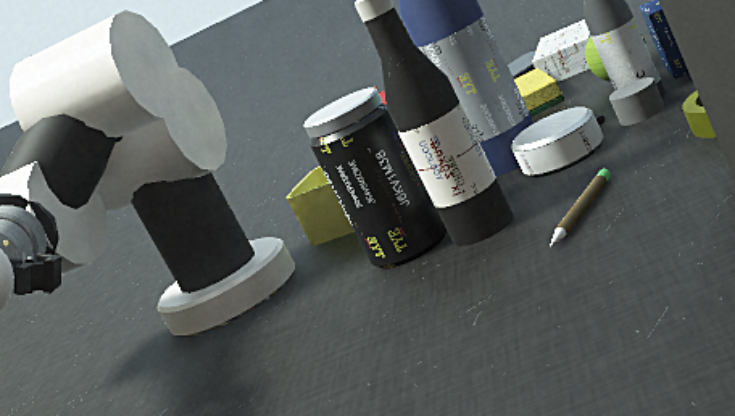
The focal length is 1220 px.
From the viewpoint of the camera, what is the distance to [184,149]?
3.818 ft

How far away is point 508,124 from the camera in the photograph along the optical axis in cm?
121.1

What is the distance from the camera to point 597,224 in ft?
3.178

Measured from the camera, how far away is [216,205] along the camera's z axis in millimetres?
1218

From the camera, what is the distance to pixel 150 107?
1.136 m

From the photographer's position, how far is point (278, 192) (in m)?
1.653

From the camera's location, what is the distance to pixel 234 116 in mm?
2546

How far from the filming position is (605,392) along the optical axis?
710 mm

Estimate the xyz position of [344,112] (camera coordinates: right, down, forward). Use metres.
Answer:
(-0.020, -0.084, 1.070)

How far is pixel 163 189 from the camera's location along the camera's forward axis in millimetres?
1193

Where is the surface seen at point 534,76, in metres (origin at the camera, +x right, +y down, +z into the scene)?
(0.197, -0.155, 1.437)
